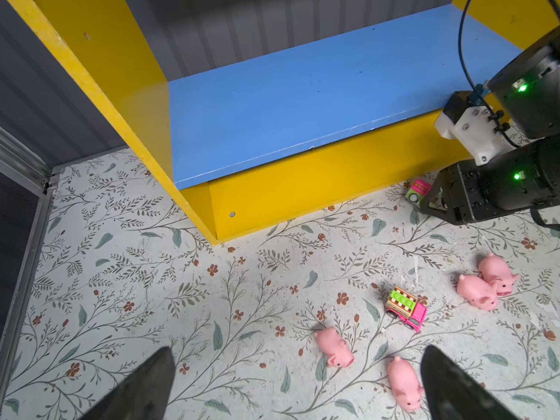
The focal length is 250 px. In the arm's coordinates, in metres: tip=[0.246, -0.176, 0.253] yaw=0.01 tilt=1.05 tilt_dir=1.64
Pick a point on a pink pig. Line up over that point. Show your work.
Pink pig: pixel (334, 346)
Where the gripper would land: (315, 383)
Error right in the image ≈ 0.024 m
Error up in the image ≈ 0.033 m
Image right, in the arm's axes = (cos(yaw), sin(yaw)) = (cos(0.01), sin(0.01)) = (1.000, 0.010)
Image up, in the arm's axes = (-sin(yaw), cos(yaw)) = (-0.010, 1.000)
Move = error right × image right + error up × image up = 0.024 × (1.000, 0.010) + 0.033 × (-0.010, 1.000) = (0.024, 0.033) m
New position = tip + move = (0.246, -0.176) + (0.024, 0.033) = (0.270, -0.143) m
Length of the move = √(0.024² + 0.033²) = 0.041 m
Lined up before the move (within 0.02 m)? 0.041 ≥ 0.02, so no
